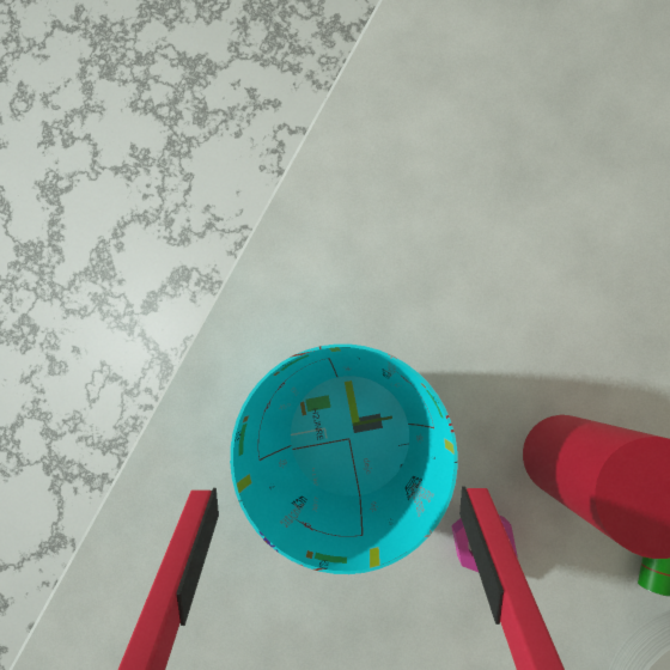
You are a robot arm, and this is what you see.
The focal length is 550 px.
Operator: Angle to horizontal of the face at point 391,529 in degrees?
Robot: approximately 82°
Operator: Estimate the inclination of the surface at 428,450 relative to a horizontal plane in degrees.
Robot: approximately 78°
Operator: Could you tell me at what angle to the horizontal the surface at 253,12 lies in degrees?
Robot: approximately 0°
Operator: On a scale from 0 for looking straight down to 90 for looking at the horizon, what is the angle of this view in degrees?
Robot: approximately 5°
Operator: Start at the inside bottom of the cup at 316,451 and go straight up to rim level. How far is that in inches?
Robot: approximately 3 inches
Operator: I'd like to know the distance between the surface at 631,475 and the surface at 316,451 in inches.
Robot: approximately 5 inches
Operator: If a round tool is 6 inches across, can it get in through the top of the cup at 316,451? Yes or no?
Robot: no
